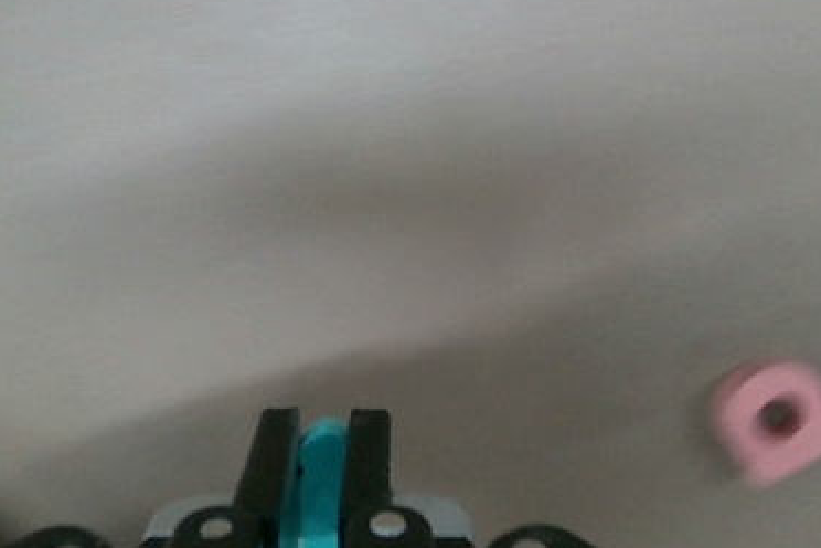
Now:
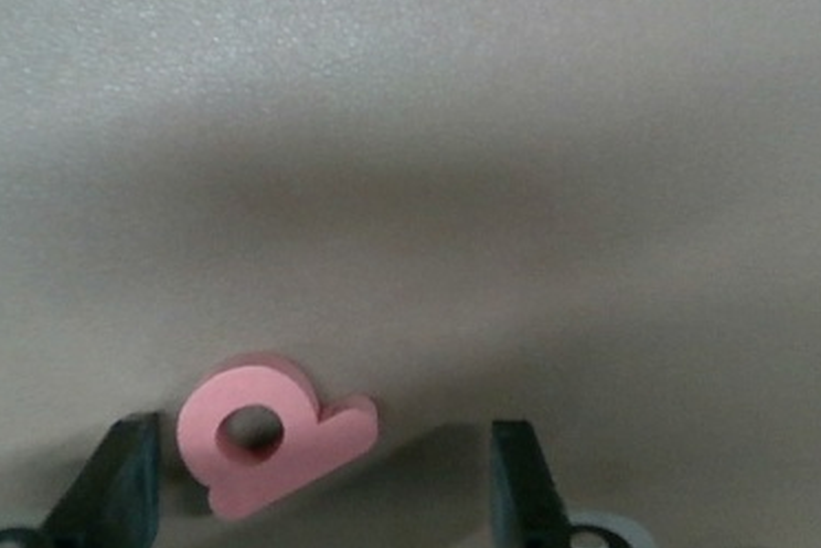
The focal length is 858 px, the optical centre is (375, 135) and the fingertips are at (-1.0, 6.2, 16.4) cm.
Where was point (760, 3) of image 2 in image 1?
out of view
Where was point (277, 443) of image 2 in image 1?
[792, 427]
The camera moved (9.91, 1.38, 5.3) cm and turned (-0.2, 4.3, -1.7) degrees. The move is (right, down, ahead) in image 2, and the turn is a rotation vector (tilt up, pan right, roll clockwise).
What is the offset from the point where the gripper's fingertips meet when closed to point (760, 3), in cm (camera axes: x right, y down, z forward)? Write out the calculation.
Match in image 1: out of view, so can't triangulate
Estimated depth ~ 15.9 cm
Right of the camera = (x - centre x) * depth / focal length = (760 - 375) * 15.9 / 858 = 7.1 cm
Down from the camera = (y - centre y) * depth / focal length = (3 - 135) * 15.9 / 858 = -2.4 cm
From the fingertips = (right, down, depth) - fingertips = (7.1, -2.4, 15.9) - (-1.0, 6.2, 16.4) = (8.1, -8.6, -0.5) cm
If I closed now, would that point be between the fingertips? no
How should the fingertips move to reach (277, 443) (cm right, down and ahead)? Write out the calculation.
Match in image 1: (792, 427)
Lens distortion: small
With the camera's turn undone = (792, 427) rotated by (0.2, -4.3, 1.7) degrees = (706, 425)
Disparity in x = 706 - 277 = 429 px
Pixels from centre = 706 - 375 = 331 px
Depth = (focal length * move right - pixels from centre * move ahead) / disparity = (858 * 9.91 - 331 * 5.3) / 429 = (8502.78 - 1754.3) / 429 = 6748.48 / 429 = 15.7 cm
Right of the camera = (x - centre x) * depth / focal length = (277 - 375) * 15.7 / 858 = -1.8 cm
Down from the camera = (y - centre y) * depth / focal length = (443 - 135) * 15.7 / 858 = 5.6 cm
From the fingertips = (right, down, depth) - fingertips = (-1.8, 5.6, 15.7) - (-1.0, 6.2, 16.4) = (-0.8, -0.6, -0.7) cm
If I closed now, would that point be between the fingertips? yes
